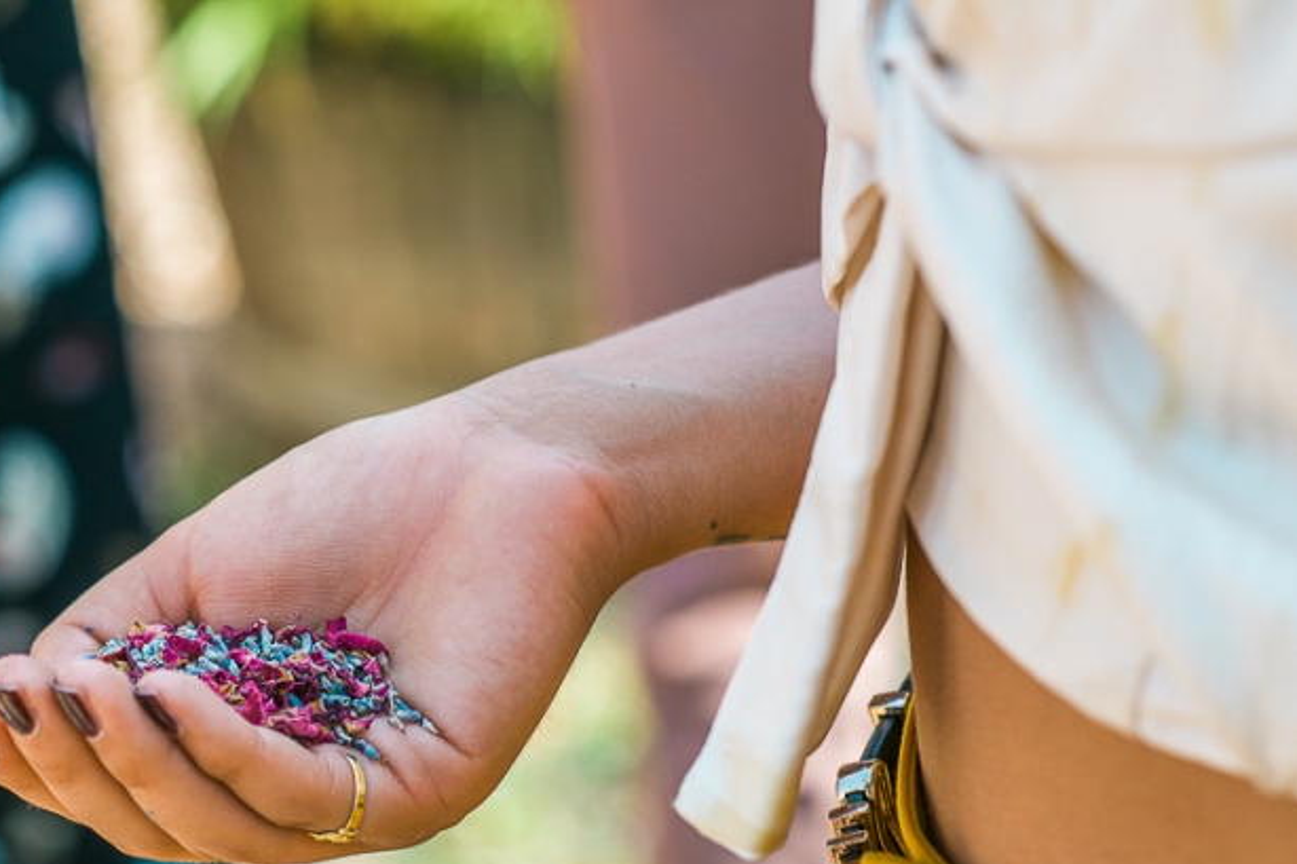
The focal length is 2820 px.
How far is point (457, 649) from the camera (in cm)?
60.9
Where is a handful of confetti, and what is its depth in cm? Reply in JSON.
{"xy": [277, 677], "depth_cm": 62.0}
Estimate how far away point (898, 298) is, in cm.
50.3
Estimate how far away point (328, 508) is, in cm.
63.9
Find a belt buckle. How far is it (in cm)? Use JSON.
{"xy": [869, 824], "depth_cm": 57.2}
